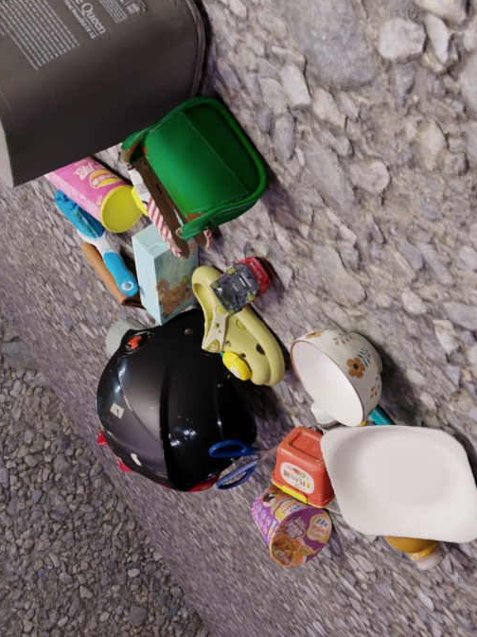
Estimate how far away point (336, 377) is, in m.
0.911
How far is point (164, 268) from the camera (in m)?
1.188
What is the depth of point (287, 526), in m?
1.351
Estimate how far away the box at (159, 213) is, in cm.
108.3
